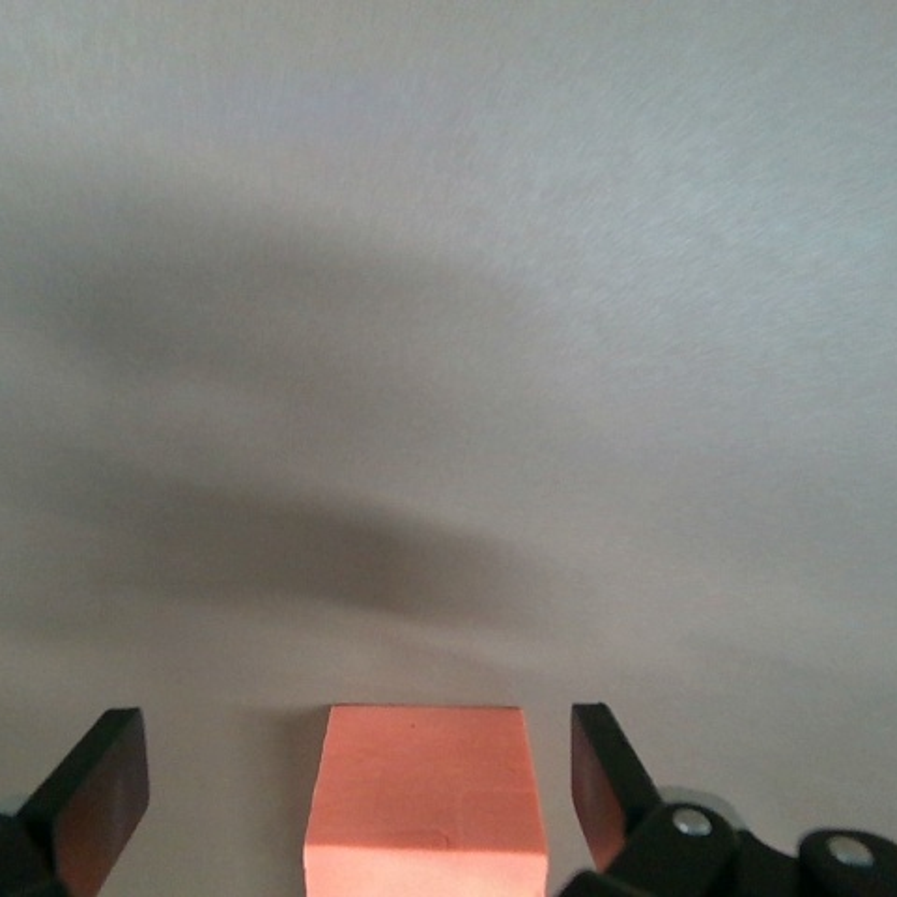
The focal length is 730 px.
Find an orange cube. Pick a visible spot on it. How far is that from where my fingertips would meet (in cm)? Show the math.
Where the fingertips would meet: at (360, 714), depth ≈ 16.4 cm
Orange cube: at (425, 795), depth ≈ 19.3 cm
Forward = object depth − fingertip depth = 19.3 − 16.4 = 2.9 cm
Right of the fingertips ≈ 1.5 cm
Down from the fingertips ≈ 3.2 cm
Distance = √(forward² + right² + down²) = √(2.9² + 1.5² + 3.2²) = 4.6 cm
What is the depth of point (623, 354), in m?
0.20
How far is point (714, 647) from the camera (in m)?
0.22
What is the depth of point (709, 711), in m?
0.23
